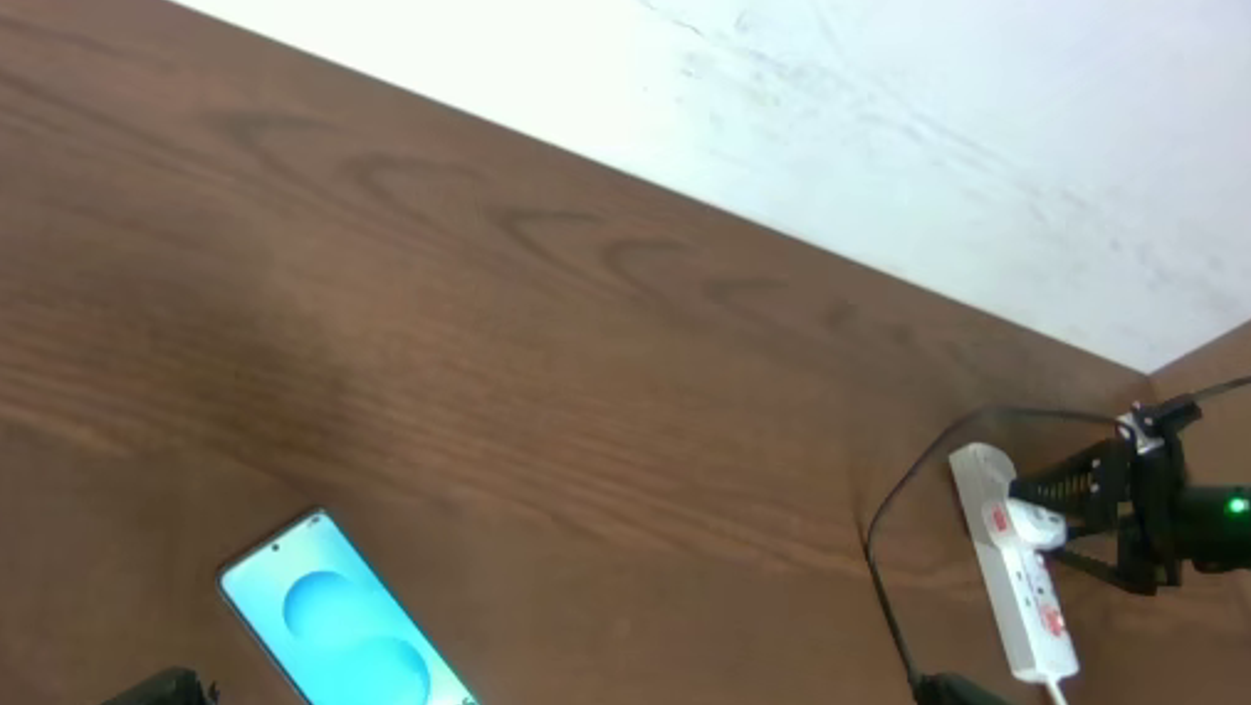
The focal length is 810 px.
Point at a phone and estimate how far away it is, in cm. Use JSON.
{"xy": [384, 691], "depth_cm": 40.7}
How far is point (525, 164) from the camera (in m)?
0.648
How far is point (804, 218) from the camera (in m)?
0.758
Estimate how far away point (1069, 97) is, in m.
0.649
